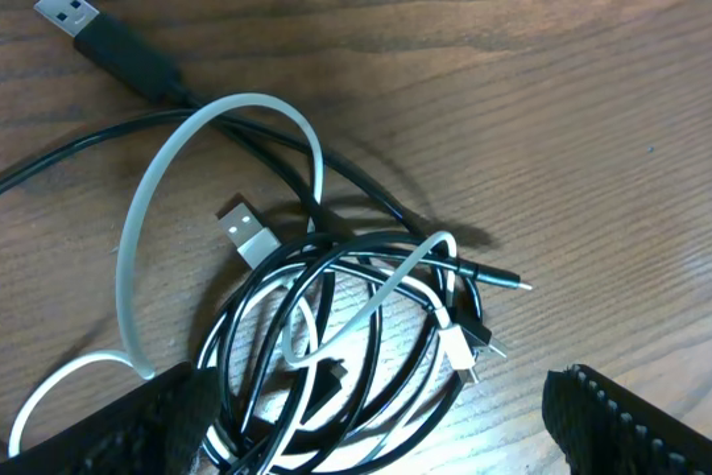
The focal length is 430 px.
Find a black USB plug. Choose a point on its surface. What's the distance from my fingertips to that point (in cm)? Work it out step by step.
Where the fingertips would meet: pixel (379, 390), depth ≈ 9.5 cm
Black USB plug: pixel (107, 41), depth ≈ 13.2 cm
Ahead = object depth − fingertip depth = 13.2 − 9.5 = 3.7 cm
Right of the fingertips ≈ -8.5 cm
Down from the fingertips ≈ -9.5 cm
Straight-line distance = √(ahead² + right² + down²) = √(3.7² + (-8.5)² + (-9.5)²) = 13.3 cm
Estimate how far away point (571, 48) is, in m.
0.187
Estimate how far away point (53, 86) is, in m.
0.139
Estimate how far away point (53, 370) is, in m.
0.151
